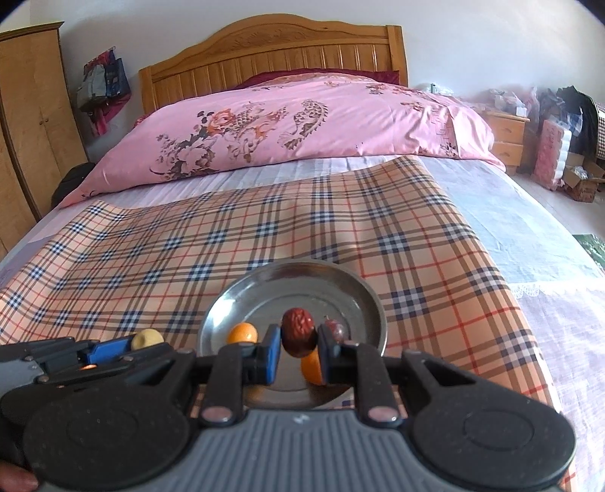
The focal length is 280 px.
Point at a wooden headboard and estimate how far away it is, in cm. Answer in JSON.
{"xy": [255, 45], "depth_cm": 148.6}
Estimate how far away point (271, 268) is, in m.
0.37
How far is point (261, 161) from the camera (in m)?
0.81
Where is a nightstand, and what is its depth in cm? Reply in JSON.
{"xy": [507, 127], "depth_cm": 139.8}
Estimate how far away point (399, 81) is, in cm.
153.3
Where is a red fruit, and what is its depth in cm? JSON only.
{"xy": [299, 335], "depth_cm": 13.4}
